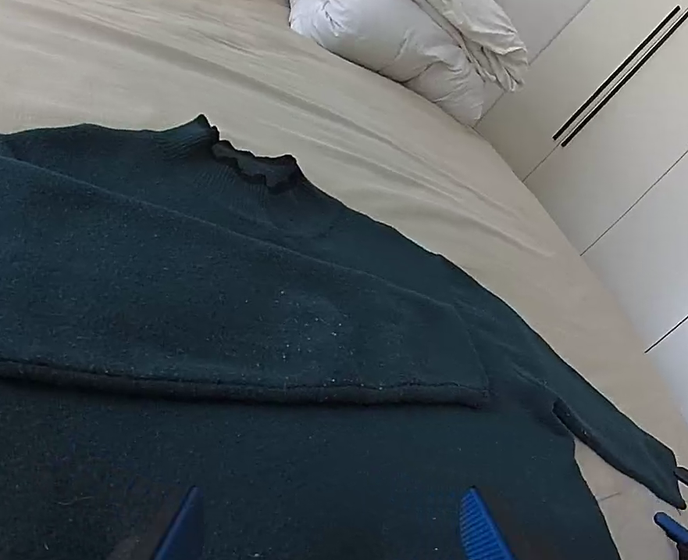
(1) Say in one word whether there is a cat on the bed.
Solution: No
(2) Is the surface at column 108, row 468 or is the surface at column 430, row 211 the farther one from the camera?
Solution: the surface at column 430, row 211
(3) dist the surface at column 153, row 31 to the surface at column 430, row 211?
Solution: 45.4 centimetres
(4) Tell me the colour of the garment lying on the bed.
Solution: The garment is a dark teal green.
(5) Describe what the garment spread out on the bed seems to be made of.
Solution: It seems to be made of a soft knitted fabric, such as wool.
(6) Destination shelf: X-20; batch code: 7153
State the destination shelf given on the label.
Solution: The destination shelf is X-20.
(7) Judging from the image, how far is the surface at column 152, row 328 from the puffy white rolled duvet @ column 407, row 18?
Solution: 118.9 centimetres
